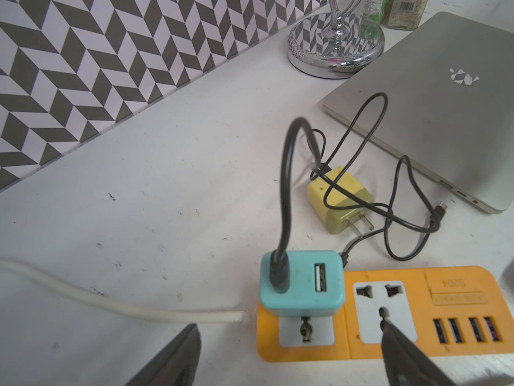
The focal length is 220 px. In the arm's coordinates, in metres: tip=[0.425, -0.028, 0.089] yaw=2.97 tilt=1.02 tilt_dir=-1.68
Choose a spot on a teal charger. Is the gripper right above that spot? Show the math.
Teal charger: at (313, 296)
Spot straight below the gripper: (282, 329)
Offset right in the image ≈ 0.018 m
Offset up in the image ≈ 0.012 m
Image right, in the arm's axes = (cos(yaw), sin(yaw)) = (cos(2.97), sin(2.97)) = (-0.985, 0.171)
Image up, in the arm's axes = (-sin(yaw), cos(yaw)) = (-0.171, -0.985)
Move = offset right × image right + offset up × image up = 0.018 × (-0.985, 0.171) + 0.012 × (-0.171, -0.985) = (-0.020, -0.009) m
New position = tip + move = (0.425, -0.028) + (-0.020, -0.009) = (0.405, -0.037) m
Distance to move = √((-0.020)² + (-0.009)²) = 0.022 m
Lined up (within 0.02 m)? 0.022 ≥ 0.02, so no
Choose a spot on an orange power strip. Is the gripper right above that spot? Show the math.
Orange power strip: at (446, 306)
Spot straight below the gripper: (282, 329)
Offset right in the image ≈ 0.103 m
Offset up in the image ≈ 0.012 m
Image right, in the arm's axes = (cos(yaw), sin(yaw)) = (cos(2.97), sin(2.97)) = (-0.985, 0.171)
Image up, in the arm's axes = (-sin(yaw), cos(yaw)) = (-0.171, -0.985)
Move = offset right × image right + offset up × image up = 0.103 × (-0.985, 0.171) + 0.012 × (-0.171, -0.985) = (-0.104, 0.006) m
New position = tip + move = (0.425, -0.028) + (-0.104, 0.006) = (0.321, -0.022) m
Distance to move = √((-0.104)² + 0.006²) = 0.104 m
Lined up (within 0.02 m)? 0.104 ≥ 0.02, so no
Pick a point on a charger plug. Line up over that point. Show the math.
Charger plug: at (337, 220)
Spot straight below the gripper: (282, 329)
Offset right in the image ≈ 0.046 m
Offset up in the image ≈ 0.075 m
Image right, in the arm's axes = (cos(yaw), sin(yaw)) = (cos(2.97), sin(2.97)) = (-0.985, 0.171)
Image up, in the arm's axes = (-sin(yaw), cos(yaw)) = (-0.171, -0.985)
Move = offset right × image right + offset up × image up = 0.046 × (-0.985, 0.171) + 0.075 × (-0.171, -0.985) = (-0.058, -0.066) m
New position = tip + move = (0.425, -0.028) + (-0.058, -0.066) = (0.367, -0.094) m
Distance to move = √((-0.058)² + (-0.066)²) = 0.088 m
Already lined up (within 0.02 m)? 0.088 ≥ 0.02, so no
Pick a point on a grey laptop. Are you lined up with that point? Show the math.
Grey laptop: at (476, 85)
Spot straight below the gripper: (282, 329)
Offset right in the image ≈ 0.233 m
Offset up in the image ≈ 0.238 m
Image right, in the arm's axes = (cos(yaw), sin(yaw)) = (cos(2.97), sin(2.97)) = (-0.985, 0.171)
Image up, in the arm's axes = (-sin(yaw), cos(yaw)) = (-0.171, -0.985)
Move = offset right × image right + offset up × image up = 0.233 × (-0.985, 0.171) + 0.238 × (-0.171, -0.985) = (-0.270, -0.195) m
New position = tip + move = (0.425, -0.028) + (-0.270, -0.195) = (0.155, -0.223) m
Distance to move = √((-0.270)² + (-0.195)²) = 0.333 m
Lined up (within 0.02 m)? 0.333 ≥ 0.02, so no
